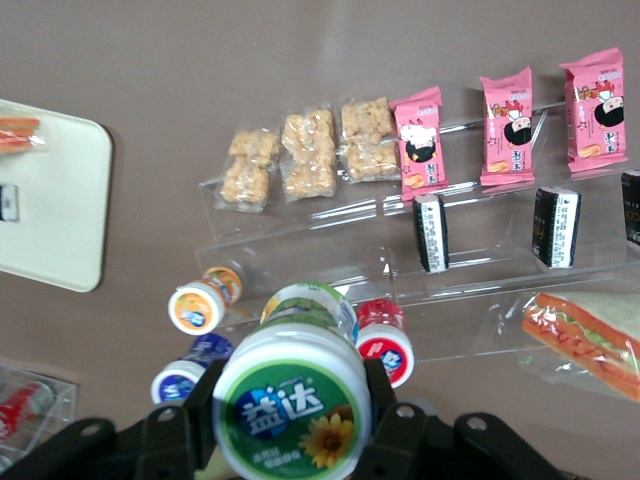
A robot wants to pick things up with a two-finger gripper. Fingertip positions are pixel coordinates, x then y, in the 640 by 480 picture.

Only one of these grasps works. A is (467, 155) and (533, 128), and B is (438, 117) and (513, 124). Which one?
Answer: A

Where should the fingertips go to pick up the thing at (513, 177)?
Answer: [[461, 143], [539, 132]]

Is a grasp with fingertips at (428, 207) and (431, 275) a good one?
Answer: No

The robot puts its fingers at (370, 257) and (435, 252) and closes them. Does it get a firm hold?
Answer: No

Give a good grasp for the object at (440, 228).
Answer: [[405, 235], [453, 228]]

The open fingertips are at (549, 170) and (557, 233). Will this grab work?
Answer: No

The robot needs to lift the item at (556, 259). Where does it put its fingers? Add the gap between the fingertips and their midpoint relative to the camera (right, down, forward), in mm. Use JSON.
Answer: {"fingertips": [[520, 217], [583, 222]], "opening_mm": 62, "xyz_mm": [234, -21, 394]}

